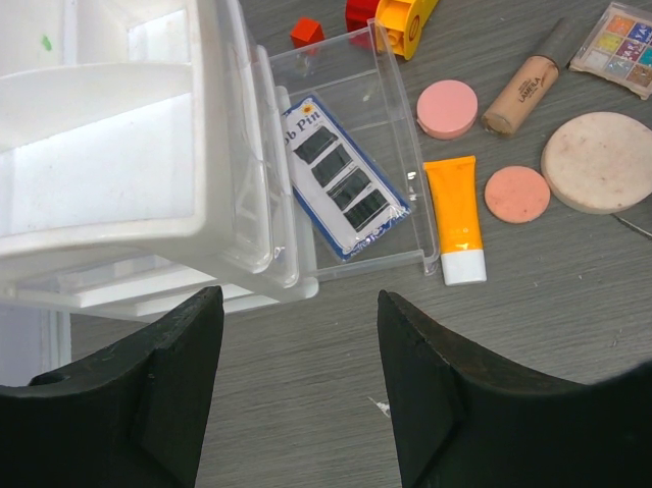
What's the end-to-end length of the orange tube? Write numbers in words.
Twelve centimetres
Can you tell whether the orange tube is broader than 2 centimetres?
Yes
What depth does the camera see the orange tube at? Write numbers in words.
Forty centimetres
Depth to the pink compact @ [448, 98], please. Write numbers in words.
Forty-one centimetres
